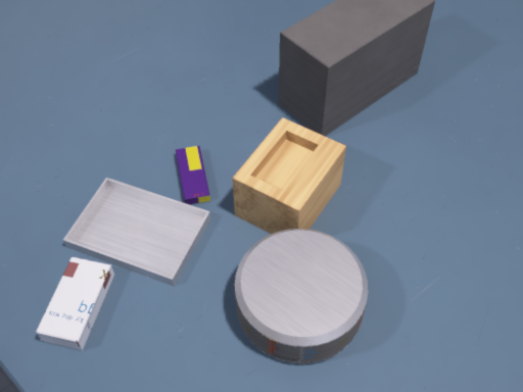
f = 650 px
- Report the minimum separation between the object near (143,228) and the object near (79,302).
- ~0.7 cm
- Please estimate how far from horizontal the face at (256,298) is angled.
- ~0°
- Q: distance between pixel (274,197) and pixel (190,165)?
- ~9.4 cm
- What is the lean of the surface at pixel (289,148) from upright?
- ~89°
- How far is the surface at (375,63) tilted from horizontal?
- ~90°
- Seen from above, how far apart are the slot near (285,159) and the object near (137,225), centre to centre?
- ~11.1 cm
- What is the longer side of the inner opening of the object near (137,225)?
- ~8.3 cm
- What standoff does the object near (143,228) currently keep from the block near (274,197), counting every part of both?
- ~1.8 cm
